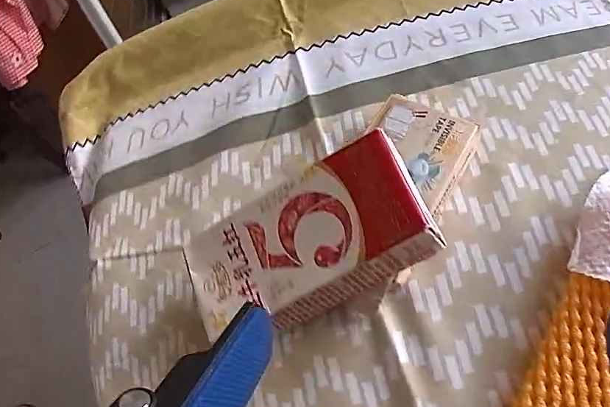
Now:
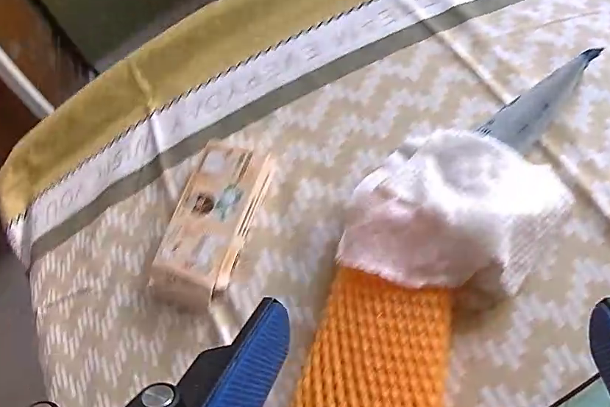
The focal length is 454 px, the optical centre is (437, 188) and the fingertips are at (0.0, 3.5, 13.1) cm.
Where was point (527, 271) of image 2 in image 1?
out of view
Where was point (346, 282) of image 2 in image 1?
[584, 297]
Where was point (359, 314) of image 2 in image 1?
[596, 337]
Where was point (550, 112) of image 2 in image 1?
out of view
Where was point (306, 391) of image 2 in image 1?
out of view
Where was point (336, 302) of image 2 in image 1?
[570, 320]
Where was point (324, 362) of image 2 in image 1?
[553, 393]
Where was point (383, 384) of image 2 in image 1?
out of view
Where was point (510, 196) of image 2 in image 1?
out of view
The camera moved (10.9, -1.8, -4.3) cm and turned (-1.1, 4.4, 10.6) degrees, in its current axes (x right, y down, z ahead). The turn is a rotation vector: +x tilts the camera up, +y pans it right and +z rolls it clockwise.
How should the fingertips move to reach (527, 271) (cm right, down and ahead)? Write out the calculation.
Match in image 1: out of view, so can't triangulate
Depth by eye ~ 24.7 cm
Right of the camera = (x - centre x) * depth / focal length = (527 - 437) * 24.7 / 454 = 4.9 cm
Down from the camera = (y - centre y) * depth / focal length = (271 - 188) * 24.7 / 454 = 4.5 cm
From the fingertips = (right, down, depth) - fingertips = (4.9, 4.5, 24.7) - (0.0, 3.5, 13.1) = (4.9, 1.0, 11.6) cm
Between the fingers? no
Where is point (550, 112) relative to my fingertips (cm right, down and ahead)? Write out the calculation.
Match in image 1: out of view, so can't triangulate
Depth by eye ~ 28.6 cm
Right of the camera ~ 7.4 cm
Down from the camera ~ -5.0 cm
From the fingertips = (right, down, depth) - fingertips = (7.4, -5.0, 28.6) - (0.0, 3.5, 13.1) = (7.4, -8.5, 15.5) cm
Between the fingers? no
